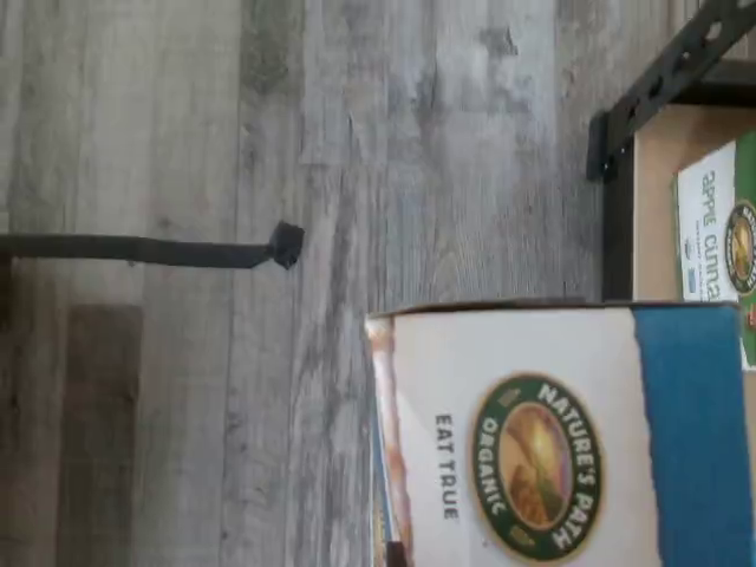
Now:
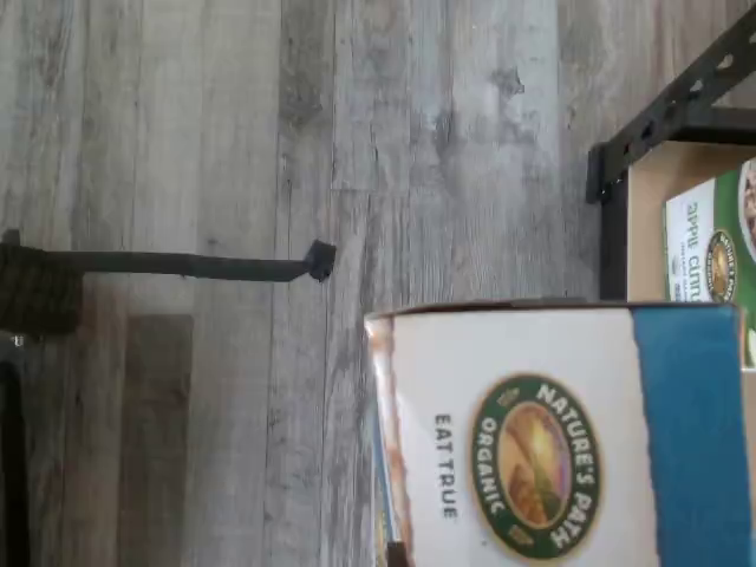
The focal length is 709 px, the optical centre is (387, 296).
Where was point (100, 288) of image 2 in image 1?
[40, 276]
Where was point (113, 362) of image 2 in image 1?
[53, 359]
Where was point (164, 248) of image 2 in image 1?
[111, 231]
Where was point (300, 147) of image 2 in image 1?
[264, 116]
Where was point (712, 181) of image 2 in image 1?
[732, 144]
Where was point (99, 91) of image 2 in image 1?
[40, 55]
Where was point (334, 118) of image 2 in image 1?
[303, 84]
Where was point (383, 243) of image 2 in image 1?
[357, 225]
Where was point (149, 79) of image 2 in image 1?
[95, 42]
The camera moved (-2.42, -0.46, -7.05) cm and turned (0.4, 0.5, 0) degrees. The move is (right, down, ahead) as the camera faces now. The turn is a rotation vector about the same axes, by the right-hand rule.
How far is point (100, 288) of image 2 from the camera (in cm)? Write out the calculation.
Match in image 1: (40, 276)
Lens distortion: small
With the camera's turn undone = (40, 276) rotated by (-0.4, -0.5, 0) degrees = (32, 281)
Shift in x = 32 − 100 = -68 px
Pixels from centre = 32 − 387 = -355 px
Depth = (focal length × move right − pixels from centre × move ahead) / shift = (709 × (-2.42) − (-355) × (-7.05)) / (-68) = (-1715.78 − 2502.75) / (-68) = -4218.53 / (-68) = 62.0 cm
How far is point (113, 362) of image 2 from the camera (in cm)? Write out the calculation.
Match in image 1: (53, 359)
Lens distortion: small
With the camera's turn undone = (53, 359) rotated by (-0.4, -0.5, 0) degrees = (45, 364)
Shift in x = 45 − 113 = -68 px
Pixels from centre = 45 − 387 = -342 px
Depth = (focal length × move right − pixels from centre × move ahead) / shift = (709 × (-2.42) − (-342) × (-7.05)) / (-68) = (-1715.78 − 2411.1) / (-68) = -4126.88 / (-68) = 60.7 cm
